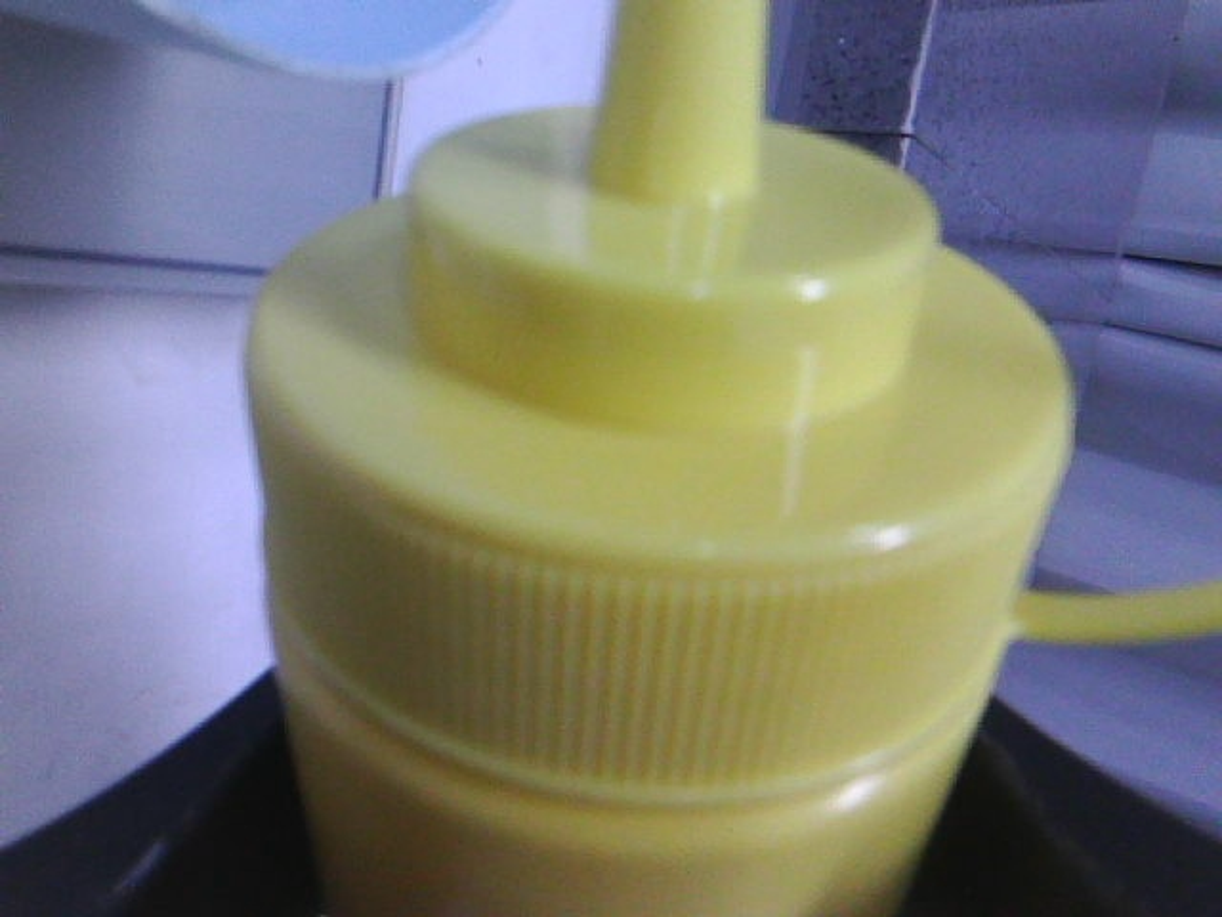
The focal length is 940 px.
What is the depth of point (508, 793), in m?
0.061
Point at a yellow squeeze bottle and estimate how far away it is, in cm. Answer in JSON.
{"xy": [663, 459], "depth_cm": 5.7}
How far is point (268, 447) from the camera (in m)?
0.060
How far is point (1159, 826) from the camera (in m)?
0.067
